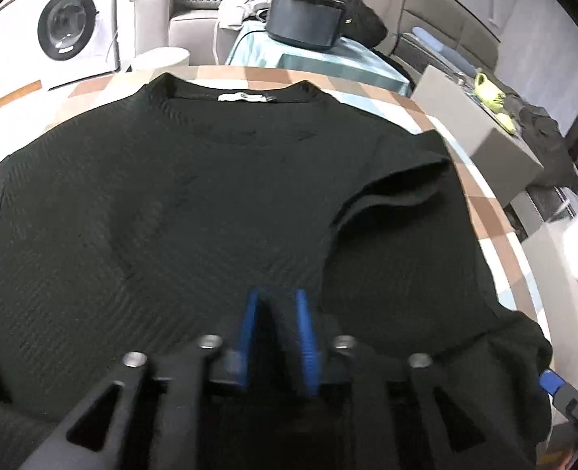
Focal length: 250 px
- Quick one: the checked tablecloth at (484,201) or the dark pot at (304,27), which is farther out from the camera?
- From the camera's viewpoint, the farther of the dark pot at (304,27) and the checked tablecloth at (484,201) is the dark pot.
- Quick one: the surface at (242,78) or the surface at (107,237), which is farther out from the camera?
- From the camera's viewpoint, the farther of the surface at (107,237) and the surface at (242,78) is the surface at (242,78).
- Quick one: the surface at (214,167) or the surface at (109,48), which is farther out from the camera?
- From the camera's viewpoint, the farther of the surface at (109,48) and the surface at (214,167) is the surface at (109,48).
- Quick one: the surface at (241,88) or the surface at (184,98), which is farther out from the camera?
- From the camera's viewpoint, the farther of the surface at (184,98) and the surface at (241,88) is the surface at (241,88).
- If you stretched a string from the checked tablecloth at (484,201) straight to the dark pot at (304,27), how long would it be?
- A string stretched from the checked tablecloth at (484,201) to the dark pot at (304,27) would measure 736mm.
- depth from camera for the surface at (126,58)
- The surface at (126,58) sits 1312mm from the camera.
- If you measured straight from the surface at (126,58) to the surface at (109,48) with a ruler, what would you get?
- The real-world distance between the surface at (126,58) and the surface at (109,48) is approximately 199mm.
